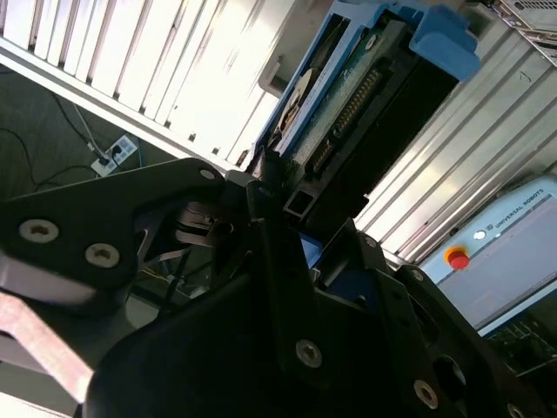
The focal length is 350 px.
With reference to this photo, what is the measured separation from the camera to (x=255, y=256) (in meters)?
0.089

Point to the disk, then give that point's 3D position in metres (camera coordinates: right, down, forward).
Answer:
(344, 99), at (0.022, -0.036, 0.114)

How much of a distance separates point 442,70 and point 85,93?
1.723 feet

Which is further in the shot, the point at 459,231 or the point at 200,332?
the point at 459,231

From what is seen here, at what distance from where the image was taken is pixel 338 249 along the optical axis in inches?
5.06

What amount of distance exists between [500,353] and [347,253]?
229.7 centimetres

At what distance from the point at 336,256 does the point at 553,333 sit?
2411mm

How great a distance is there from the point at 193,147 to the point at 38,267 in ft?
1.591

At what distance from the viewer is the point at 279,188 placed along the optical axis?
12.7 cm

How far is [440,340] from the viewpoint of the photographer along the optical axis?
98mm

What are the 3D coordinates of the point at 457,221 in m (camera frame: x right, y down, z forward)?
(0.301, 0.024, 0.573)

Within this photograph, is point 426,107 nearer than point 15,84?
Yes

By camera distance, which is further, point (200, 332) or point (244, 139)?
point (244, 139)

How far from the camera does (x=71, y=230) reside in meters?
0.070

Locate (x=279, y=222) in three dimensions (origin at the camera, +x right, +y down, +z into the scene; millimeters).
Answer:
(1, 4, 102)

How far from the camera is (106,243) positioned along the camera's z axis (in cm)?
7.1

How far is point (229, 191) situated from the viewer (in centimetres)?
11.5

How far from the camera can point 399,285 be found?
100mm
